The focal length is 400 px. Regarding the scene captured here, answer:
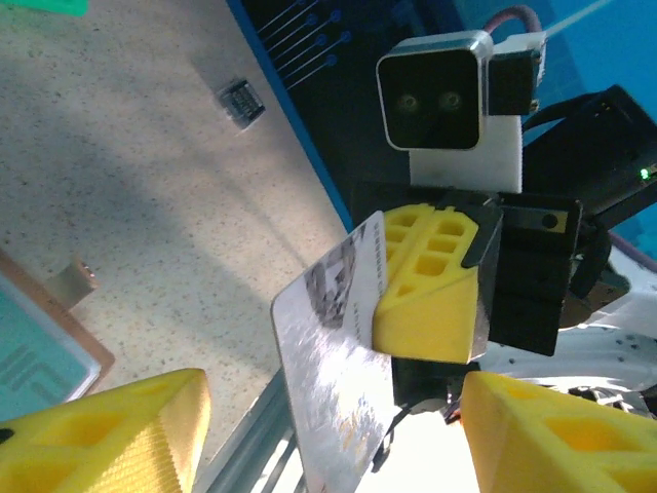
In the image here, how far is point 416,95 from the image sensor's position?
164 mm

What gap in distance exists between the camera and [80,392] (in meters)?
0.22

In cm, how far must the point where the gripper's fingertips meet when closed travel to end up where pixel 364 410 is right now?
3.9

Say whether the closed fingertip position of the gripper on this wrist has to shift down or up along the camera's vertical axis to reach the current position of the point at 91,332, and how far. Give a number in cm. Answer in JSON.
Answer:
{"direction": "down", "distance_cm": 2.0}

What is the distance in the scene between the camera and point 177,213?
0.35 metres

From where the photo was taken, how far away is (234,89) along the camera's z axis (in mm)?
516

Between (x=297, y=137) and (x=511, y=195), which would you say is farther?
(x=297, y=137)

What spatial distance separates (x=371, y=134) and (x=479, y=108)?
1.829ft

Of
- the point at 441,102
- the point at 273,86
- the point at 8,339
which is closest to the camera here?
the point at 441,102

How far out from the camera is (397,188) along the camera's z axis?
0.19 m

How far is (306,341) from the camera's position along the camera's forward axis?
90mm

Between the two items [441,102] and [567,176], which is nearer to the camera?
[441,102]

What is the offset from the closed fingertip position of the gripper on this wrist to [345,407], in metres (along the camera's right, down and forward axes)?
(0.004, 0.012, 0.021)

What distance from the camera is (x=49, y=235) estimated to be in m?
0.25

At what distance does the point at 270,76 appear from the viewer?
0.68 meters

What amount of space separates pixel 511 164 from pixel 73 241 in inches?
10.48

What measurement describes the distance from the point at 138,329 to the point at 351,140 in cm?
52.5

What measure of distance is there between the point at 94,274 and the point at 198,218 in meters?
0.12

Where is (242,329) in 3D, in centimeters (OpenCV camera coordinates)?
(-7.9, 7.7, 37.0)

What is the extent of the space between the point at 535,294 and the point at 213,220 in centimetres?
30.4

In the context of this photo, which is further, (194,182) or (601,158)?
(194,182)

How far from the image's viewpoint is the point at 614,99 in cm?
21.0

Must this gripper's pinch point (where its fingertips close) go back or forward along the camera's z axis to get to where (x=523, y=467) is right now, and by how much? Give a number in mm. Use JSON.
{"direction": "back", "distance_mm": 28}

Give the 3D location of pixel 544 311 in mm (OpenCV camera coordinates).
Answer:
(92, 28, 169)

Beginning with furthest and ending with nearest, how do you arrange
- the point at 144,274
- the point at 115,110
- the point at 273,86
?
the point at 273,86, the point at 115,110, the point at 144,274

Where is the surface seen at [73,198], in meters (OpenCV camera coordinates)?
(-0.177, -0.033, 0.274)

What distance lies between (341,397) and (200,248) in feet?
0.93
